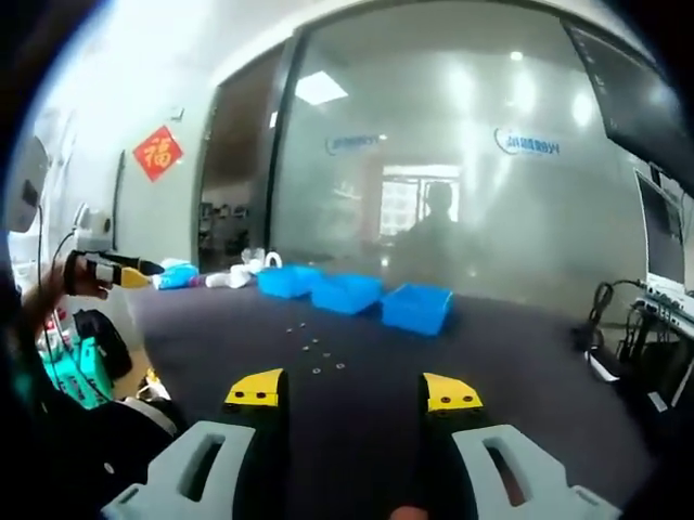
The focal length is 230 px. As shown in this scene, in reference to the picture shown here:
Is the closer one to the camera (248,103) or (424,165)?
(424,165)

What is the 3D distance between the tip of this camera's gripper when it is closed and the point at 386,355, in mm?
199

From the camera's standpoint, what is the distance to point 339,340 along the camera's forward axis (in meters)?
0.350

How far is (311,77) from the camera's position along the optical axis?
0.835 m

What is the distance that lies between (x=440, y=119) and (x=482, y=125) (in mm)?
145

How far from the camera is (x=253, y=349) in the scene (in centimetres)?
28.9

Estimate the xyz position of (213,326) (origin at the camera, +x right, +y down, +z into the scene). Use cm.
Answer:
(-25.3, 10.3, 33.5)

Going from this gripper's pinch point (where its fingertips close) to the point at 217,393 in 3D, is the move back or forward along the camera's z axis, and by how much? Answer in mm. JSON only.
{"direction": "forward", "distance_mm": 55}

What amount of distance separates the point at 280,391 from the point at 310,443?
4.59 inches

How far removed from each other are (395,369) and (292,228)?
0.831 metres

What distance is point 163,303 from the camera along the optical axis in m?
0.379

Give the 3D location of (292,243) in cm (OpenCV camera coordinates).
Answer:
(-29.0, -10.9, 98.1)

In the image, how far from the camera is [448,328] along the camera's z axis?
416 millimetres

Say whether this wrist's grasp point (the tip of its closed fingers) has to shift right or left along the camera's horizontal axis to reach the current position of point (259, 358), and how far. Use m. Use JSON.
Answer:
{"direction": "left", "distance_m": 0.143}

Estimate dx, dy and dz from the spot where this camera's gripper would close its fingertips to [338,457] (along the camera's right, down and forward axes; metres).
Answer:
(-0.027, 0.095, 0.008)

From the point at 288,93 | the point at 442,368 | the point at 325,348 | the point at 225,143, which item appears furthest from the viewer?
the point at 225,143

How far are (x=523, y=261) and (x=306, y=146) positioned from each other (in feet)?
3.113

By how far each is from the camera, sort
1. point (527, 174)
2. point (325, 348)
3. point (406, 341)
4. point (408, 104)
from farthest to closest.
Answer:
point (408, 104) → point (527, 174) → point (406, 341) → point (325, 348)

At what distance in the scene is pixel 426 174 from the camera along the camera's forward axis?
2.259ft

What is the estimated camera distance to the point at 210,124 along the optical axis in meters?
1.302

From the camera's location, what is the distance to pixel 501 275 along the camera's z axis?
618 millimetres

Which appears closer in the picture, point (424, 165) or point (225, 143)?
point (424, 165)

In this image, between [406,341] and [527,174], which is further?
[527,174]

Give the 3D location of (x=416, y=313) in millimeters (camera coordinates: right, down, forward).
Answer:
(103, 80, 390)

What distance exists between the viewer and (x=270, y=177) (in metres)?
0.957

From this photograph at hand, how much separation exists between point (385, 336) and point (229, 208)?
1.396 metres

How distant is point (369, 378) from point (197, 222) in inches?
71.51
